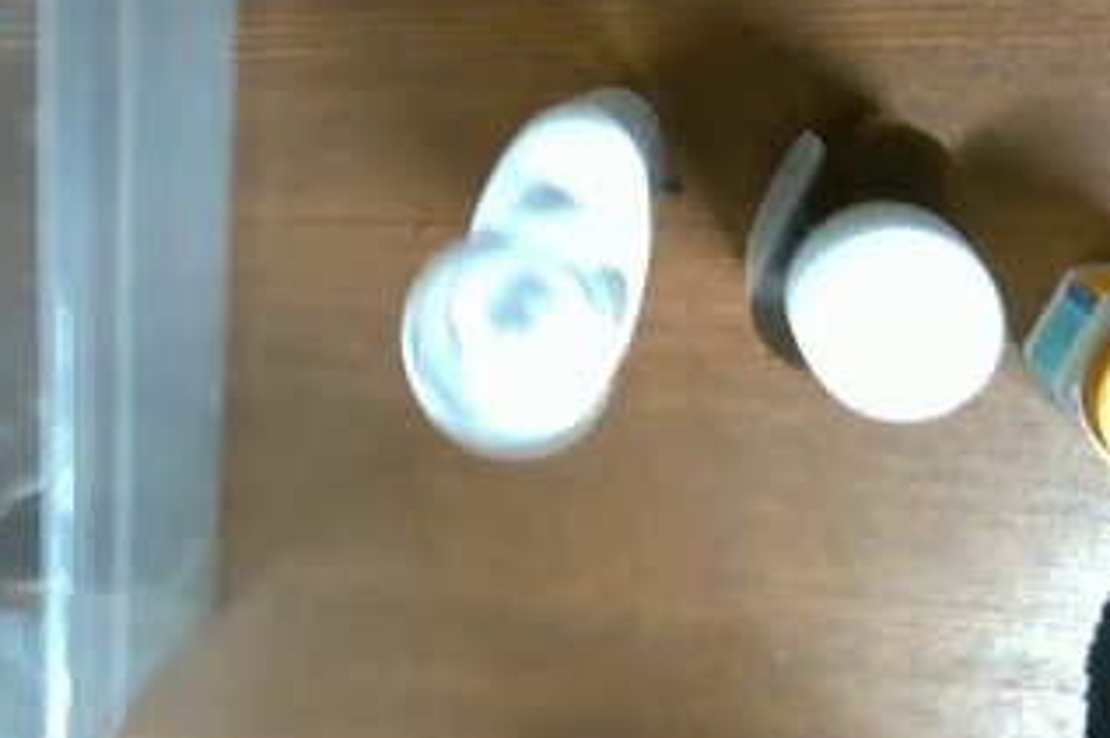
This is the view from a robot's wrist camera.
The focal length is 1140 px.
Does the white cap at (894,295) lie within pixel columns 0 to width / 2?
no
Of the two sideways gaps around the white cap at (894,295), is the gap to the left border the larger one?
yes
